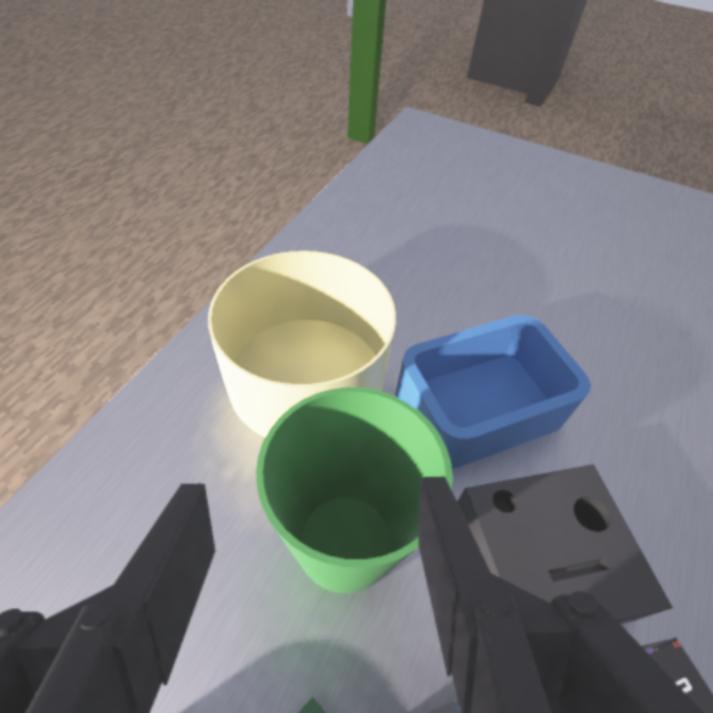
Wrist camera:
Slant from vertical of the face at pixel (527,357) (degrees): 1
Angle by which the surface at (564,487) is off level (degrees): 0
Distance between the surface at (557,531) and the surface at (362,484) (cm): 11.3
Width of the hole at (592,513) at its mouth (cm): 2.1
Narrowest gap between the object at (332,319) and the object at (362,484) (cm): 3.0
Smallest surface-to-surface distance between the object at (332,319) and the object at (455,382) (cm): 0.9
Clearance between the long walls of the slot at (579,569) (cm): 0.6
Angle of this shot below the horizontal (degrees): 51
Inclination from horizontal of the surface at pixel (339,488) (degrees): 83
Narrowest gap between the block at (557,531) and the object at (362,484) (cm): 3.6
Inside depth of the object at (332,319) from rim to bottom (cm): 6.9
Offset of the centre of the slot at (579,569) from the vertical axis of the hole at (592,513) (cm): 3.5
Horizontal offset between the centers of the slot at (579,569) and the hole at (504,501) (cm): 5.0
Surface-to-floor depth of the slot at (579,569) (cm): 0.5
